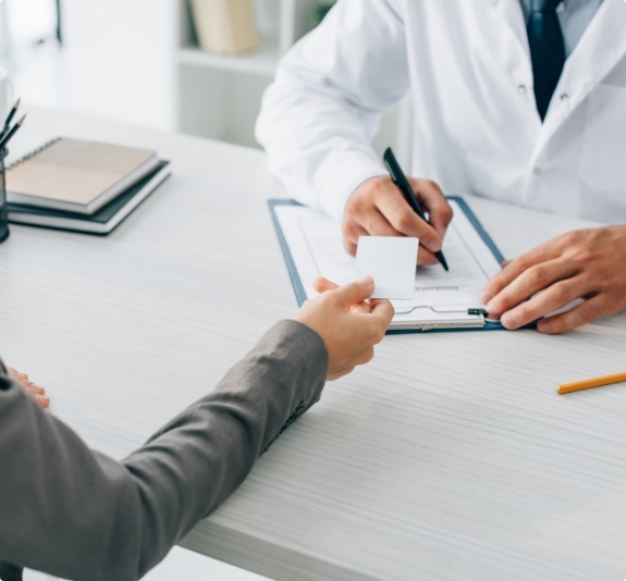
- length (the spiral notebook @ [76, 174]): 18 centimeters
- the black pen @ [407, 193] size along longest axis: 15 centimeters
- the black pen @ [407, 193] width, estimated: 1 centimeter
- camera-to-black pen @ [407, 193] distance: 144 centimeters
- which farther the blue clipboard @ [399, 326] or the spiral notebook @ [76, 174]: the spiral notebook
